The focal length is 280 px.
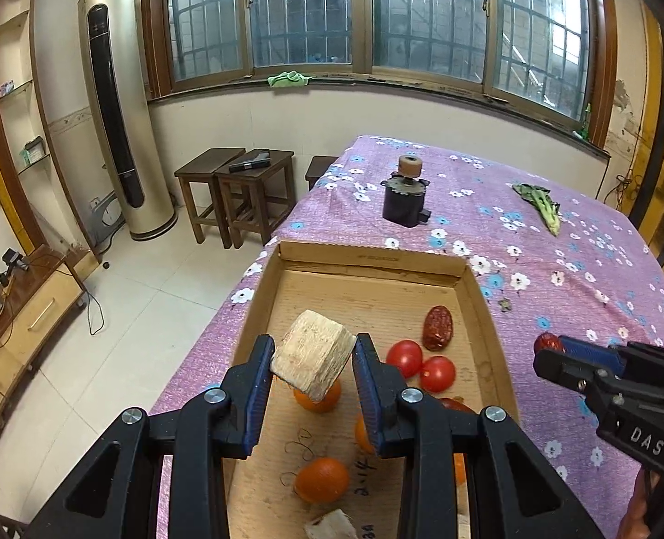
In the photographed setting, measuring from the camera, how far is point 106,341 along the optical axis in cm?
101.8

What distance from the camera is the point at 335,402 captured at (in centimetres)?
18.6

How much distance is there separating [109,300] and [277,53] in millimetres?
1687

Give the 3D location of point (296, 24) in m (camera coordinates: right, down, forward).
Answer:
(-0.165, -1.357, 1.128)

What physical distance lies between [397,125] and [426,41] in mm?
532

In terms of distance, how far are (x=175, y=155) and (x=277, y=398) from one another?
193.7 cm

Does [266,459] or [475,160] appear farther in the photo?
[475,160]

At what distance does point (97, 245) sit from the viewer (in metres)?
1.474

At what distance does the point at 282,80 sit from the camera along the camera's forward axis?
114.4 cm

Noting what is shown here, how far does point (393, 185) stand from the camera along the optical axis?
37.1 cm

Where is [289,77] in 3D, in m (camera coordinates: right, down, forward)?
(-0.190, -0.927, 1.134)

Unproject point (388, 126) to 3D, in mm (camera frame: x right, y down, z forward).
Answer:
(277, -678, 1217)

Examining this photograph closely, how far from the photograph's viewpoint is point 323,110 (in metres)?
1.244

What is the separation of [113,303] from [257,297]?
147.2cm

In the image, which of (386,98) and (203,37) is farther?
(203,37)

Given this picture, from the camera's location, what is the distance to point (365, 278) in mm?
299

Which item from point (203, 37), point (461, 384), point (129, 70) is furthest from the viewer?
point (203, 37)

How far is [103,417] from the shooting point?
754mm

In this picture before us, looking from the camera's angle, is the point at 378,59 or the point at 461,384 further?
the point at 378,59

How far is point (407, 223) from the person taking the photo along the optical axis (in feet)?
1.267

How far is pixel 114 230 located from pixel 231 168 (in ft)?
3.942

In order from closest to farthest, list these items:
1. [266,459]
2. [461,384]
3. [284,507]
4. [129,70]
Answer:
1. [284,507]
2. [266,459]
3. [461,384]
4. [129,70]

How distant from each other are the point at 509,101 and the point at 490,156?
1.069 feet
